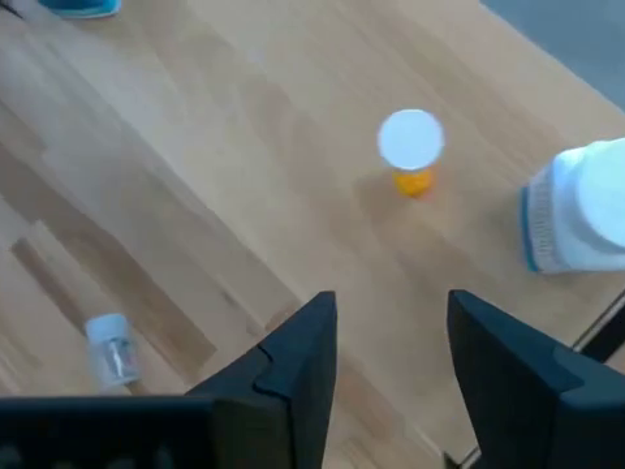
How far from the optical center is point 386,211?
0.23 m

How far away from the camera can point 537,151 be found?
0.22 m

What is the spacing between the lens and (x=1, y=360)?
17.52 inches

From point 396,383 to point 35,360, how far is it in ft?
1.25

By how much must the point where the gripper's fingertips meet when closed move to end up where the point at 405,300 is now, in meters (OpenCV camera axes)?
(0.028, 0.017, 0.117)

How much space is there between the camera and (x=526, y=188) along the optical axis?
206 mm

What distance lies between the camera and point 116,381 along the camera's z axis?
1.298ft

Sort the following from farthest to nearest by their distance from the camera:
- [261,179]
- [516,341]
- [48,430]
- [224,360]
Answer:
[224,360] → [261,179] → [516,341] → [48,430]

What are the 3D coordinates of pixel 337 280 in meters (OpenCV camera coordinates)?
(0.015, 0.026, 0.234)

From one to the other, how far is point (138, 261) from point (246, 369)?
393mm

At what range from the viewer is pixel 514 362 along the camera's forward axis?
66mm

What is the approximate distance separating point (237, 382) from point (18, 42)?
57.4 centimetres

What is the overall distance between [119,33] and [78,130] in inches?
8.34

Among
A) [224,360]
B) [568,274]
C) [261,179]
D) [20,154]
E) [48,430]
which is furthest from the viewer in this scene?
[20,154]

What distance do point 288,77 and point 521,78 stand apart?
135mm

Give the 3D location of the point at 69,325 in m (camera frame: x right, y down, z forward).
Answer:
(-0.234, 0.088, 0.434)

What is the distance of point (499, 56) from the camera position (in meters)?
0.23

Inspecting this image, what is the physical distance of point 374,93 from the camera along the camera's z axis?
0.24 meters

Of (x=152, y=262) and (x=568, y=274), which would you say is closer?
(x=568, y=274)

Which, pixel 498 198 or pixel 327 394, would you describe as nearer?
pixel 327 394

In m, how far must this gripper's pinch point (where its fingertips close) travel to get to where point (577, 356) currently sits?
0.05

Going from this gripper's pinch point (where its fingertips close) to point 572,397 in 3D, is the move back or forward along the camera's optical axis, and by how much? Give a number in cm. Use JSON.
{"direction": "back", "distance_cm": 5.4}

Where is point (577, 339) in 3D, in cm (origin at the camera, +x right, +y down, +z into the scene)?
(13.6, 5.4, 20.2)

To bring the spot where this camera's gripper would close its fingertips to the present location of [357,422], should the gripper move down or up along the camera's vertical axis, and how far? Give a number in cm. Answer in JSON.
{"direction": "down", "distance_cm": 14.6}

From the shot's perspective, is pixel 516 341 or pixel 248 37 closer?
pixel 516 341

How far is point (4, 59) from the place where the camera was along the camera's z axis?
0.49m

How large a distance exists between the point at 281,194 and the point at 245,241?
3.4cm
